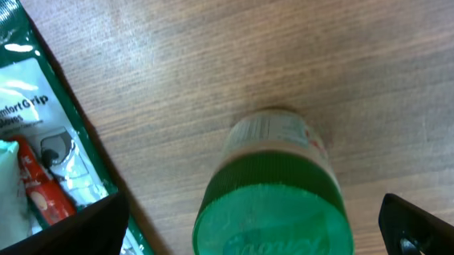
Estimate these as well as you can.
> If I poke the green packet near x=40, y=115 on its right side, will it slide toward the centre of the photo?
No.
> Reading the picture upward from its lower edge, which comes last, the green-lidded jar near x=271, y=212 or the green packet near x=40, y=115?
The green packet.
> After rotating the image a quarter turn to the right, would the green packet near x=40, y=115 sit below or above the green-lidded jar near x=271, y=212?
Above.
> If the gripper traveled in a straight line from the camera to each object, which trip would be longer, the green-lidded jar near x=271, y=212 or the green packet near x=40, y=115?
The green packet.
